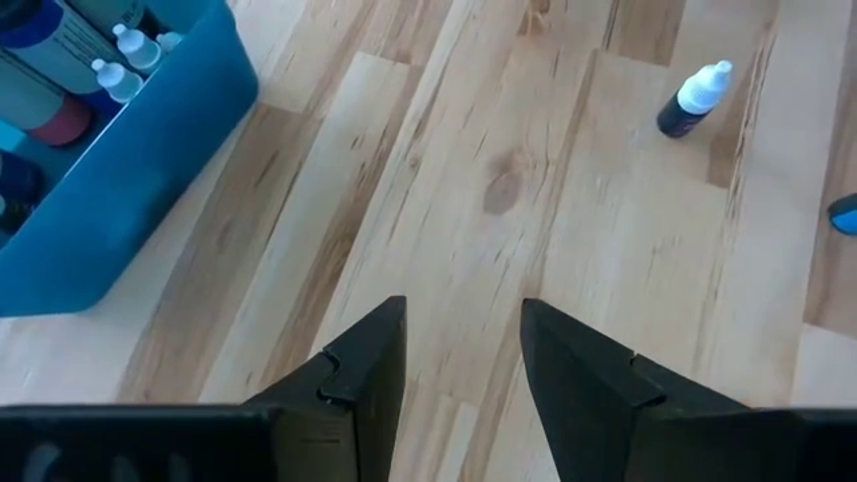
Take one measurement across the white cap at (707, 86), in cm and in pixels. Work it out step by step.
True span ≈ 1.6 cm
Edge pixels: (695, 73), (719, 98)
Span in the image = √((719 − 695)² + (98 − 73)²) = 35 px
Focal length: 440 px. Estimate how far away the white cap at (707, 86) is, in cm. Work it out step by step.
Depth = focal length × true span / span in the image = 440 × 1.6 / 35 = 20.1 cm
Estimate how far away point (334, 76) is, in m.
0.256
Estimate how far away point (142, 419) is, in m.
0.034
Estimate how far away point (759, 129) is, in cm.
23.2
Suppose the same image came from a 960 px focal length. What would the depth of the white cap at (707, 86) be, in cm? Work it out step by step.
Depth = focal length × true span / span in the image = 960 × 1.6 / 35 = 43.9 cm
